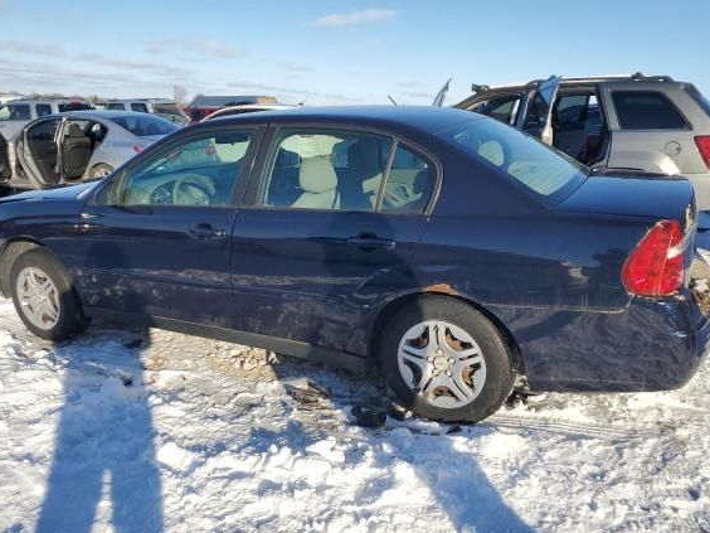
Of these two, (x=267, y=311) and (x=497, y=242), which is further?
(x=267, y=311)

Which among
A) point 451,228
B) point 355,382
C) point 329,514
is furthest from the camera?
point 355,382

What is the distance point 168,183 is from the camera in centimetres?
380

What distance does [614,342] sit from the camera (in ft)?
8.96

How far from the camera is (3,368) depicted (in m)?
3.80

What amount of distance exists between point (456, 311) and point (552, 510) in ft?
3.14

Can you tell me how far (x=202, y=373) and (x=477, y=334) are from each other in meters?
1.78

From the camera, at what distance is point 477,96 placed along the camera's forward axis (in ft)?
23.1

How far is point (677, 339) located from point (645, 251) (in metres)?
0.42

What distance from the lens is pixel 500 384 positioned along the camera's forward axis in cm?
298

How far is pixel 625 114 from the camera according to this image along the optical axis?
6000 mm

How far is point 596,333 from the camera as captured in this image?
9.00 ft

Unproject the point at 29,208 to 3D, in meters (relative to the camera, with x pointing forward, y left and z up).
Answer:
(4.25, 2.26, 0.40)

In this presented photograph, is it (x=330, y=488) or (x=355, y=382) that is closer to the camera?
(x=330, y=488)

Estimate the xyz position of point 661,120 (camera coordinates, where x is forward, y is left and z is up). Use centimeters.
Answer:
(584, -288, 137)

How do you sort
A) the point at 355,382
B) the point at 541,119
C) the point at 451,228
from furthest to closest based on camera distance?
the point at 541,119 > the point at 355,382 > the point at 451,228

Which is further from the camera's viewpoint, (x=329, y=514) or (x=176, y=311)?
(x=176, y=311)

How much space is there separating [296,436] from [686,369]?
5.99ft

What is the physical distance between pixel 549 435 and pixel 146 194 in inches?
107

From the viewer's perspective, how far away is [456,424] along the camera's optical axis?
313cm

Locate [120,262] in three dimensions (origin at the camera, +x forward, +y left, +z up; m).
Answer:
(3.86, 1.48, 0.02)

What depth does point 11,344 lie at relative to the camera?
418 centimetres

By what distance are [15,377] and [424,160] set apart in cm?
273
